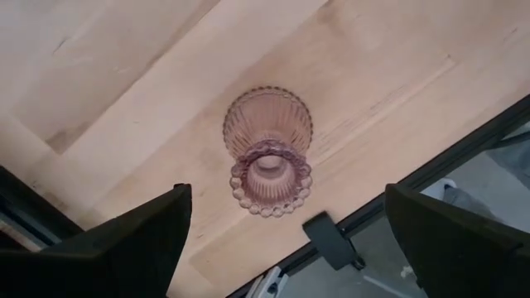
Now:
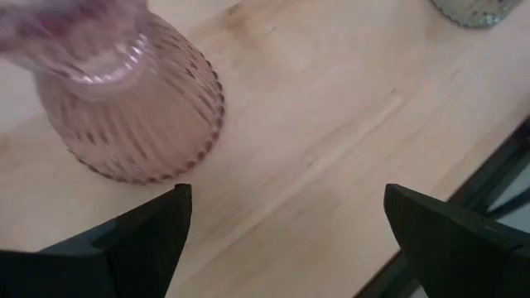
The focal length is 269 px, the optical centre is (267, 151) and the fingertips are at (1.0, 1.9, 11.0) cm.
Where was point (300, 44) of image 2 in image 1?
[376, 26]
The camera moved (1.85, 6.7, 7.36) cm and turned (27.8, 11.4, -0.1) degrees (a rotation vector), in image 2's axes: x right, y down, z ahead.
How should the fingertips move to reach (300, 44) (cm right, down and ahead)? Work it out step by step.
Match in image 1: (376, 26)
Lens distortion: small
Without the rotation = (376, 26) rotated by (-27.8, -11.4, 0.1) degrees = (310, 168)
Disparity in y = 168 - 44 = 124 px
Pixels from centre = 168 - 151 = 17 px
Depth = (focal length * move down - pixels from centre * move ahead) / disparity = (269 * 6.7 - 17 * 7.36) / 124 = (1802.3 - 125.12) / 124 = 1677.18 / 124 = 13.5 cm
Right of the camera = (x - centre x) * depth / focal length = (300 - 267) * 13.5 / 269 = 1.7 cm
Down from the camera = (y - centre y) * depth / focal length = (44 - 151) * 13.5 / 269 = -5.4 cm
Offset = (right, down, depth) - fingertips = (1.7, -5.4, 13.5) - (1.0, 1.9, 11.0) = (0.7, -7.3, 2.5) cm
Between the fingers? no
